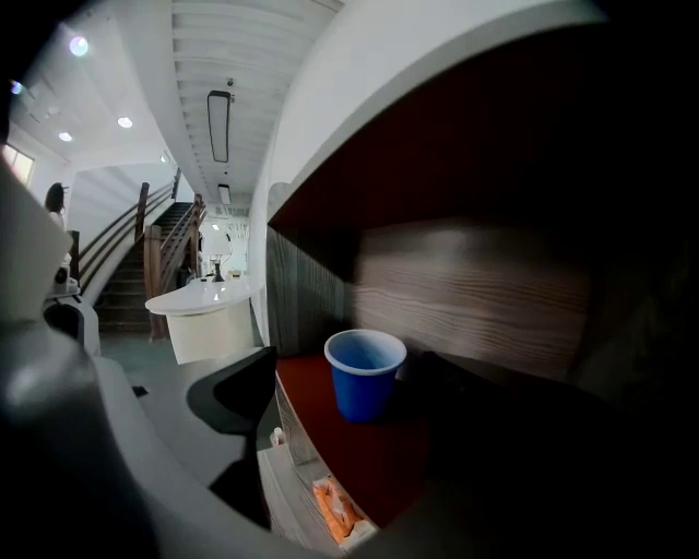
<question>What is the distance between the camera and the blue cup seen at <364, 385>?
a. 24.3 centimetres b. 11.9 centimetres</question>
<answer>b. 11.9 centimetres</answer>
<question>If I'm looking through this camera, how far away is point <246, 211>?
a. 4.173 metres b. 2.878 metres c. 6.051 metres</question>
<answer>a. 4.173 metres</answer>
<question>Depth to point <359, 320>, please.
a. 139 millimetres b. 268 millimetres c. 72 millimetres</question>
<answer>b. 268 millimetres</answer>
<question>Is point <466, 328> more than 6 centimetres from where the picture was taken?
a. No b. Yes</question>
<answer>b. Yes</answer>
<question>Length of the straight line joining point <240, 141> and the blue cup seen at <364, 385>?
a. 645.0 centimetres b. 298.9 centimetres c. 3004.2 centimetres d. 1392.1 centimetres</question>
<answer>b. 298.9 centimetres</answer>
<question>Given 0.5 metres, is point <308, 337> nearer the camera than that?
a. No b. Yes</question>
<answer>b. Yes</answer>
